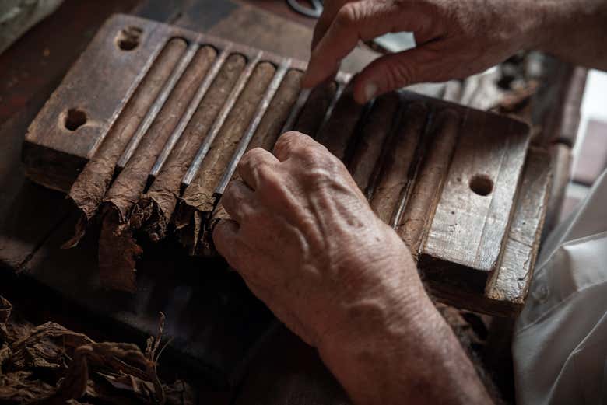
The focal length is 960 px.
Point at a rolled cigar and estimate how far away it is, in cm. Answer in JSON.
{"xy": [138, 177], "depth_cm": 51.6}
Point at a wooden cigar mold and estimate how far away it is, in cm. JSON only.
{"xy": [241, 100], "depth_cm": 56.0}
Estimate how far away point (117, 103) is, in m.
0.551
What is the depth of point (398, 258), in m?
0.454
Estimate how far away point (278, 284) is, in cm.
46.1
